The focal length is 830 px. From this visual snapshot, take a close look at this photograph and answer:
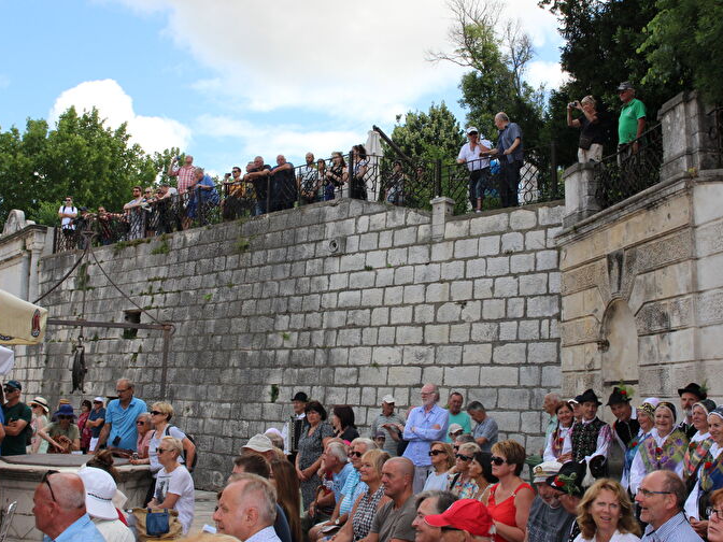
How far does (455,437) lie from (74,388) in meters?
10.9

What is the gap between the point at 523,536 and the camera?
213 inches

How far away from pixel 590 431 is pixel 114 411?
5341mm

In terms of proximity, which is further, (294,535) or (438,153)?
(438,153)

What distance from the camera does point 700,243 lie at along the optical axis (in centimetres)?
767

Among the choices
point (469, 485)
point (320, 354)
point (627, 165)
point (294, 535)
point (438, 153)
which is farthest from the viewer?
point (438, 153)

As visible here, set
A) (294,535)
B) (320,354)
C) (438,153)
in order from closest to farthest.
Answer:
(294,535) < (320,354) < (438,153)

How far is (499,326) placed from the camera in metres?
11.1

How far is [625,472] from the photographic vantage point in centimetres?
700

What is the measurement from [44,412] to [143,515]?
8.34 metres

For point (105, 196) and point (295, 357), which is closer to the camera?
point (295, 357)

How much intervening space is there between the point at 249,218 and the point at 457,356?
5552mm

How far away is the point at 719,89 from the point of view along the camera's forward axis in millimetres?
7779

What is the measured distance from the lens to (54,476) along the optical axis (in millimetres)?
4105

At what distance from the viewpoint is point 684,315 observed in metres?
7.73

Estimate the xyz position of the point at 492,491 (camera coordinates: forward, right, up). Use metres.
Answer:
(5.89, 0.93, -1.57)

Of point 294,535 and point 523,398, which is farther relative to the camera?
point 523,398

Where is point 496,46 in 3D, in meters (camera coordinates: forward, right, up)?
(25.18, 4.10, 6.81)

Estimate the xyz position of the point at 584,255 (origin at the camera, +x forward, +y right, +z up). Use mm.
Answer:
(9901, 2666, 186)

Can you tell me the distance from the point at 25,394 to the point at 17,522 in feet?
43.7

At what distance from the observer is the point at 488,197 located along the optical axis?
12.7 meters

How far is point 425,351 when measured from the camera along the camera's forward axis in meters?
11.9

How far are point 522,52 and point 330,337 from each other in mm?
14860
